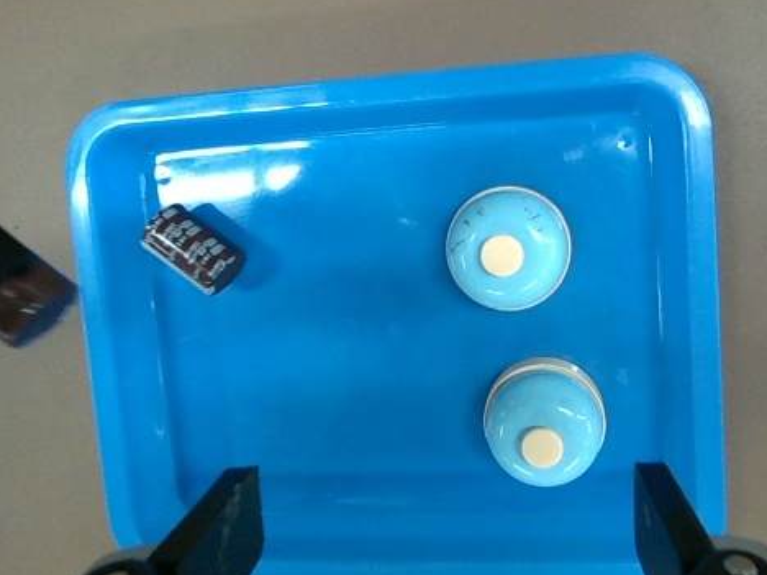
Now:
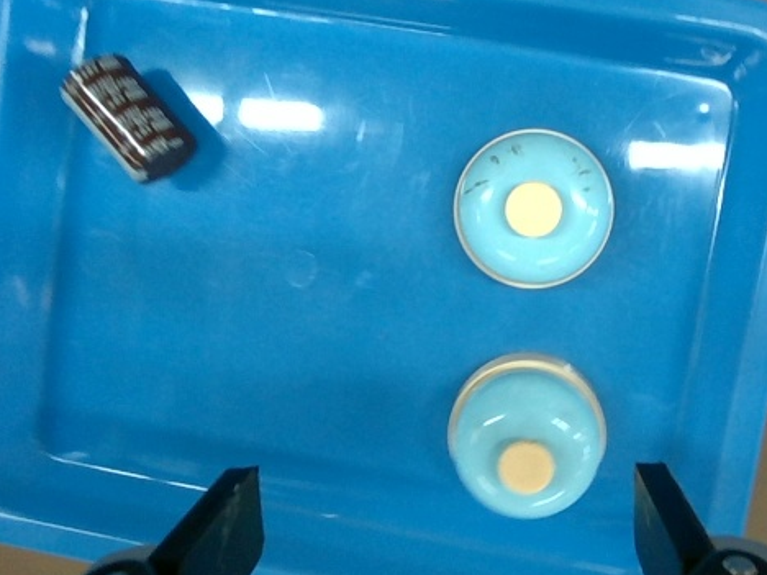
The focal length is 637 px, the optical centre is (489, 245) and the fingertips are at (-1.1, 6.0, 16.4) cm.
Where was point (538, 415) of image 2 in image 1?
[544, 407]
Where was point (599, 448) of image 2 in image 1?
[600, 419]
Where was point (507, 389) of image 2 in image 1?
[518, 391]
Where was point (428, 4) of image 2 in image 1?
[394, 111]
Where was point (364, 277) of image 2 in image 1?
[394, 327]
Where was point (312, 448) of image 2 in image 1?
[383, 462]
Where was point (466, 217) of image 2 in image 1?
[456, 269]
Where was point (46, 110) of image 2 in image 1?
[132, 256]
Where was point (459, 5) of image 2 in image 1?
[417, 108]
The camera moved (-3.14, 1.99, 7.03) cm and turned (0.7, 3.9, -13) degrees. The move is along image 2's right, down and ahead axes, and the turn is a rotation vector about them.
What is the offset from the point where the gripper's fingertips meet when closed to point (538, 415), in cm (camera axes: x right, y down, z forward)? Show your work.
Match in image 1: (544, 407)
Lens distortion: small
With the camera's turn undone = (544, 407) rotated by (-0.7, -3.9, 13) degrees = (462, 418)
Disparity in x = 462 − 538 = -76 px
Pixels from centre = 462 − 489 = -27 px
Depth = (focal length × move right − pixels from centre × move ahead) / disparity = (637 × (-3.14) − (-27) × 7.03) / (-76) = (-2000.18 − (-189.81)) / (-76) = -1810.37 / (-76) = 23.8 cm
Right of the camera = (x − centre x) × depth / focal length = (538 − 489) × 23.8 / 637 = 1.8 cm
Down from the camera = (y − centre y) × depth / focal length = (415 − 245) × 23.8 / 637 = 6.4 cm
Offset = (right, down, depth) − fingertips = (1.8, 6.4, 23.8) − (-1.1, 6.0, 16.4) = (2.9, 0.4, 7.4) cm
Between the fingers? no
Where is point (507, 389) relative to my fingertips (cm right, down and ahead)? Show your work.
Match in image 1: (518, 391)
Lens distortion: small
With the camera's turn undone = (518, 391) rotated by (-0.7, -3.9, 13) degrees = (440, 397)
Disparity in x = 440 − 507 = -67 px
Pixels from centre = 440 − 489 = -49 px
Depth = (focal length × move right − pixels from centre × move ahead) / disparity = (637 × (-3.14) − (-49) × 7.03) / (-67) = (-2000.18 − (-344.47)) / (-67) = -1655.71 / (-67) = 24.7 cm
Right of the camera = (x − centre x) × depth / focal length = (507 − 489) × 24.7 / 637 = 0.7 cm
Down from the camera = (y − centre y) × depth / focal length = (389 − 245) × 24.7 / 637 = 5.6 cm
Offset = (right, down, depth) − fingertips = (0.7, 5.6, 24.7) − (-1.1, 6.0, 16.4) = (1.8, -0.4, 8.3) cm
Between the fingers? no
